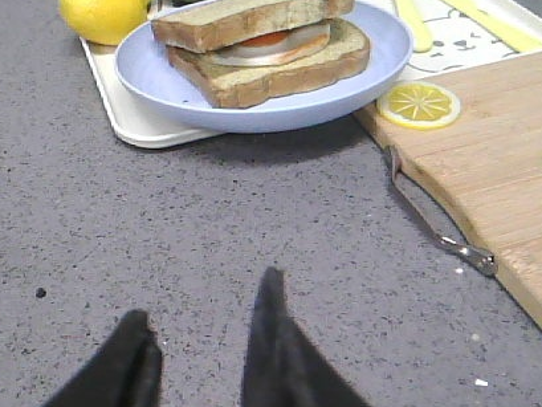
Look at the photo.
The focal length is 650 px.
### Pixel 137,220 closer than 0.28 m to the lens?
no

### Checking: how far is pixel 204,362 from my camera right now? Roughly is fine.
approx. 0.33 m

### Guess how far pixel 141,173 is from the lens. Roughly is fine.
approx. 0.45 m

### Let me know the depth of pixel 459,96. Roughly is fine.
approx. 0.50 m

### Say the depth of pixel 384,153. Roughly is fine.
approx. 0.45 m

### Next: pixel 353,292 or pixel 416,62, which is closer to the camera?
pixel 353,292

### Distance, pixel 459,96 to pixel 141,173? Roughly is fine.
approx. 0.24 m

